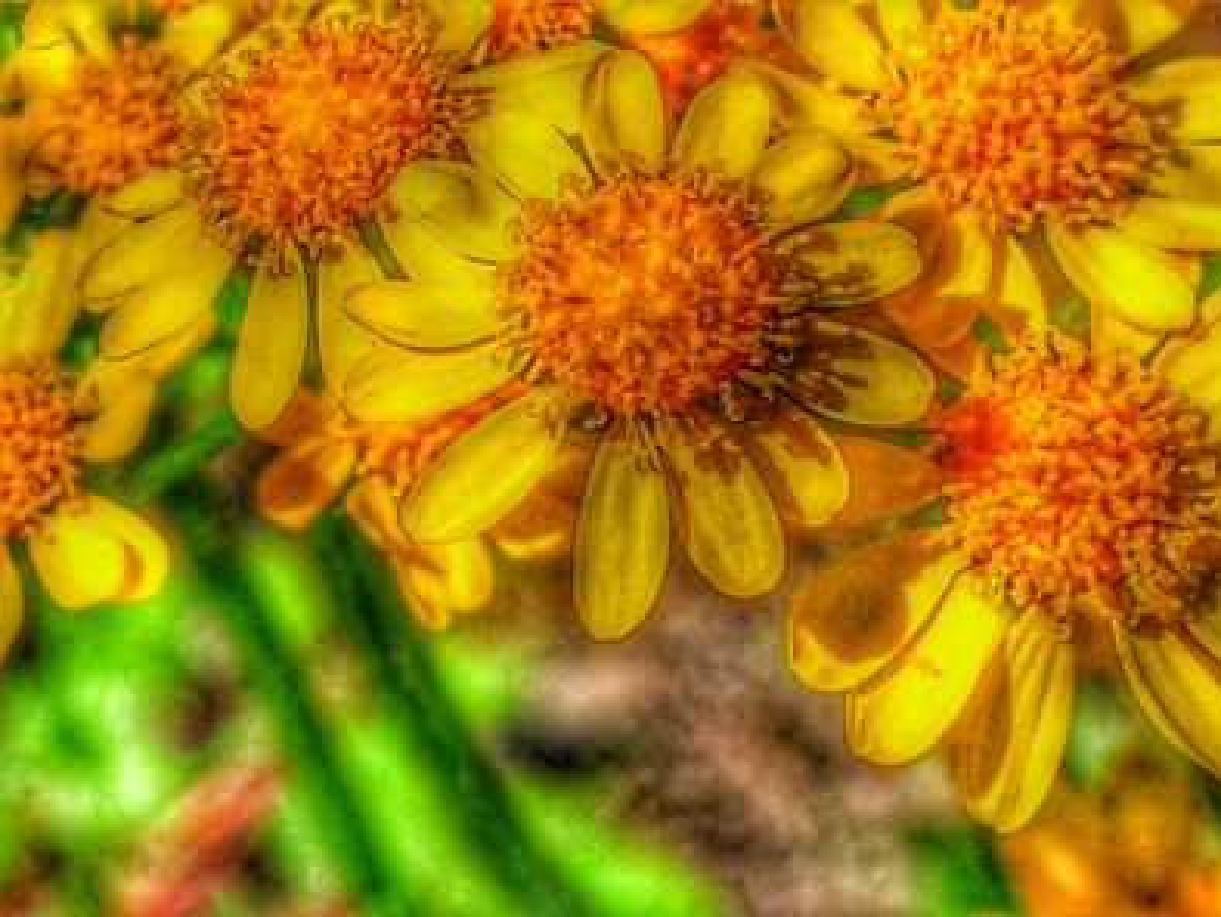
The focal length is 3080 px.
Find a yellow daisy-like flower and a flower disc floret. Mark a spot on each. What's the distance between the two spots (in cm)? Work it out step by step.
Yellow daisy-like flower: at (1120, 546), depth: about 10.6 cm
Flower disc floret: at (1086, 484), depth: about 10.6 cm
Difference across the image: about 0.2 cm
Depth difference = 10.6 - 10.6 = 0.0 cm
Distance = sqrt(difference across the image^2 + depth difference^2) = sqrt(0.2^2 + 0.0^2) = 0.2 cm
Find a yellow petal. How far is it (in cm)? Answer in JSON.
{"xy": [621, 537], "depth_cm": 11.0}
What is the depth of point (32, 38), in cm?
12.7
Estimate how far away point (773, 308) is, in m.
0.110
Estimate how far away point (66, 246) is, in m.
0.122
